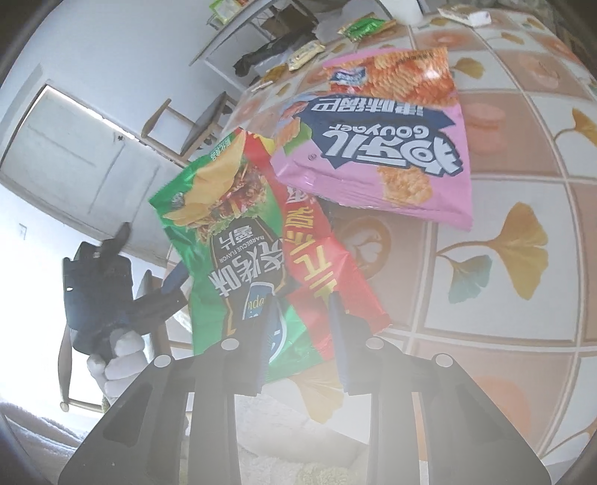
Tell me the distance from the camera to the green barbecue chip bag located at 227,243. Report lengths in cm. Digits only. 16.8
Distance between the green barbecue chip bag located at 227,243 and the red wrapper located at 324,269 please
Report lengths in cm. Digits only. 8.2
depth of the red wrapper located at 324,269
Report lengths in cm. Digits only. 12.6
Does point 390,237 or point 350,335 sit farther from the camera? point 390,237
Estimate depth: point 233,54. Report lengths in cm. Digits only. 118.3
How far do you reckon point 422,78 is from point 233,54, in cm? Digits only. 175.7
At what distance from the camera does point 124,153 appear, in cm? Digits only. 131.9
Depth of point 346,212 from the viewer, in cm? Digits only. 15.1
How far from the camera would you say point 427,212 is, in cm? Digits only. 9.5
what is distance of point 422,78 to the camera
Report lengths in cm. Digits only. 12.7
